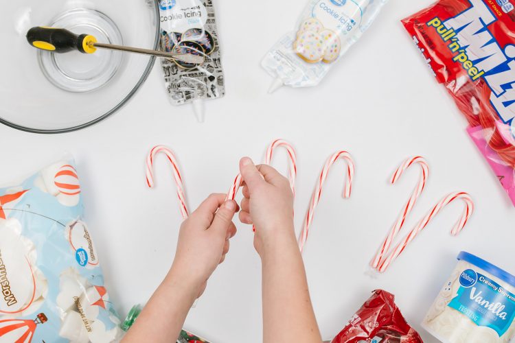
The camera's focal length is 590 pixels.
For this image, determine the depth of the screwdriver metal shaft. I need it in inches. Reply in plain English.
From the lens, the screwdriver metal shaft is about 24.5 inches away.
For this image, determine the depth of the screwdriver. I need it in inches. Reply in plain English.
From the lens, the screwdriver is about 25.0 inches away.
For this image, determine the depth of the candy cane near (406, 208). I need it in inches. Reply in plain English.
From the lens, the candy cane near (406, 208) is about 27.9 inches away.
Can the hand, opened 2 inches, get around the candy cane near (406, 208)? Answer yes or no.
yes
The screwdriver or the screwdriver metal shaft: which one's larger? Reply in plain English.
Physically, out of the screwdriver metal shaft and the screwdriver, the larger is the screwdriver.
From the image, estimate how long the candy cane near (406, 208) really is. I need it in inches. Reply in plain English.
The real-world length of the candy cane near (406, 208) comes to approximately 5.6 inches.
